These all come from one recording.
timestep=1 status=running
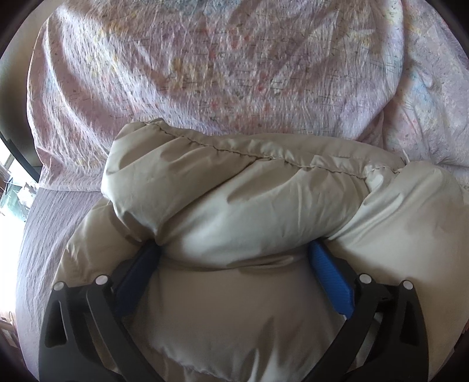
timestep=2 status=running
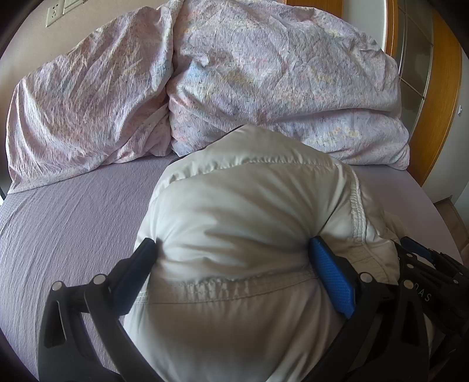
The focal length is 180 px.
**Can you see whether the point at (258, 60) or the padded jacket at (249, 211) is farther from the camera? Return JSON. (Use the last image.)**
{"answer": "point at (258, 60)"}

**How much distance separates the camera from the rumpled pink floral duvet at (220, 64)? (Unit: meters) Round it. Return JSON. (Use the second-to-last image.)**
{"answer_m": 0.33}

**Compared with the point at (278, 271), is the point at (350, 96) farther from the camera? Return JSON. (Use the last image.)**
{"answer": true}

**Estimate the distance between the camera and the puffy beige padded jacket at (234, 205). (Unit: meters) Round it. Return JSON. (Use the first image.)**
{"answer_m": 0.09}

